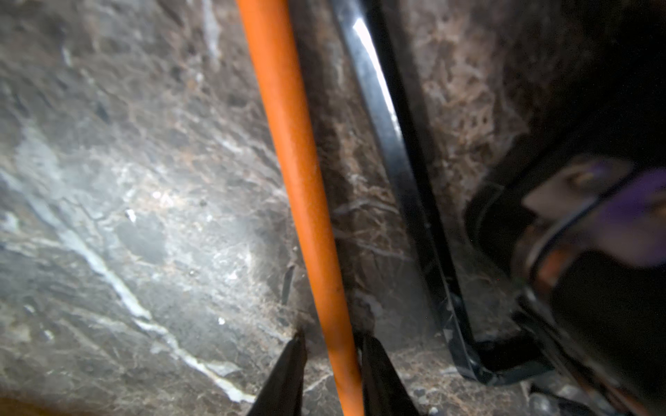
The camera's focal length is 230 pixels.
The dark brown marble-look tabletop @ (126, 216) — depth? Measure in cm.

7.6 centimetres

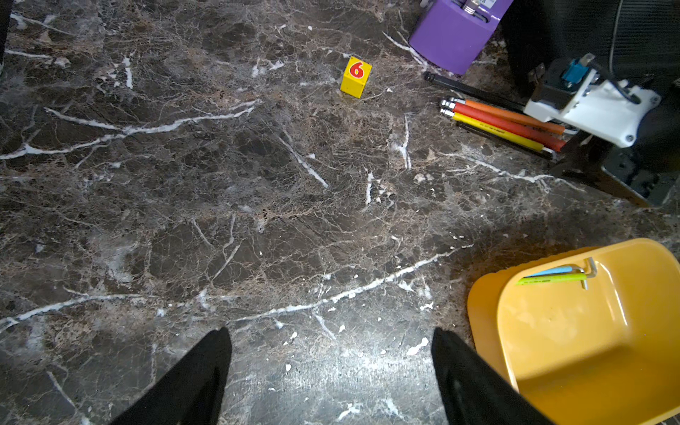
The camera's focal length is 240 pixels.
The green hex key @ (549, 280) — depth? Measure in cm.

30.2 centimetres

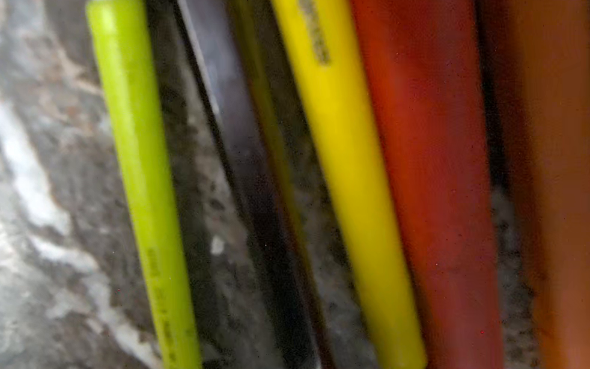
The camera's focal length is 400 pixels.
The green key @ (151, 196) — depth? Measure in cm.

5.7 centimetres

